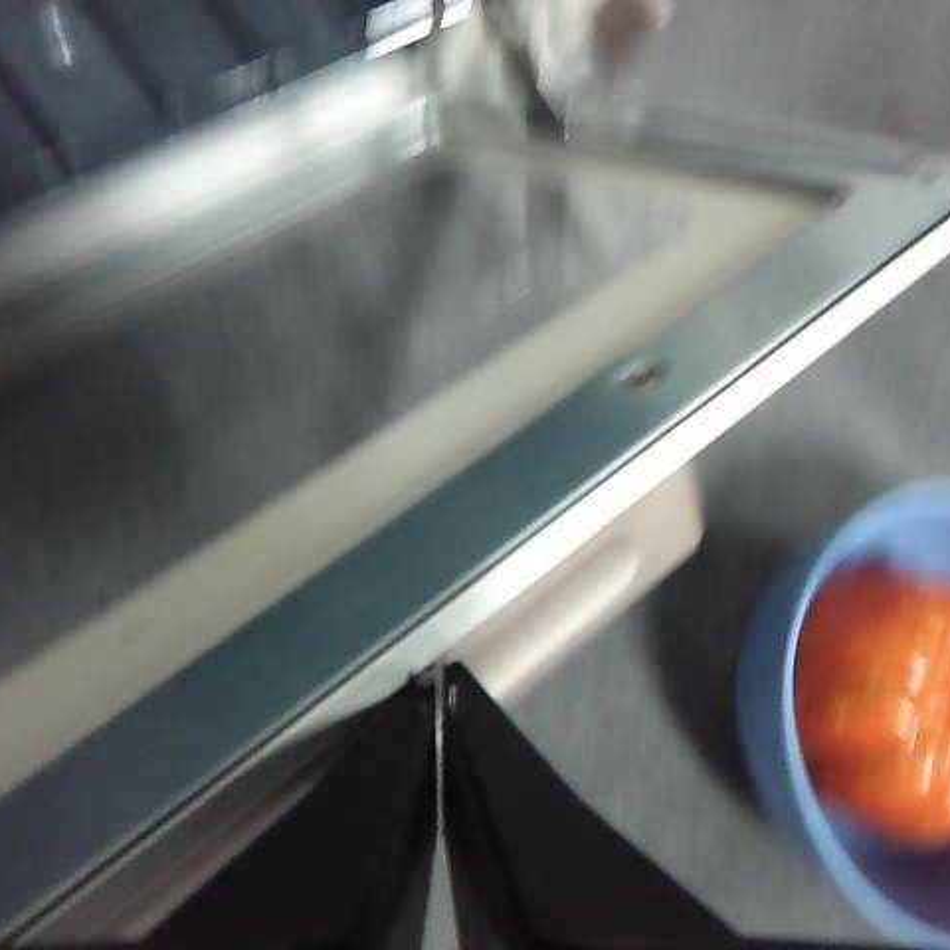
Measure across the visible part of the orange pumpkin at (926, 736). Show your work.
Physical size ~ 8.1 cm
Edge pixels: (926, 582), (926, 848)
Size in pixels = 848 - 582 = 266 px
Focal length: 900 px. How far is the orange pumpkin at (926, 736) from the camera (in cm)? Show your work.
Distance from the camera = focal length * physical size / size in pixels = 900 * 8.1 / 266 = 27.4 cm
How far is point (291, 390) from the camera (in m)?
0.276
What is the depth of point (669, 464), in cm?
12.9
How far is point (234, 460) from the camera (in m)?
0.265
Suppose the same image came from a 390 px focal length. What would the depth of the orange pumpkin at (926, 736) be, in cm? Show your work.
Distance from the camera = focal length * physical size / size in pixels = 390 * 8.1 / 266 = 11.9 cm
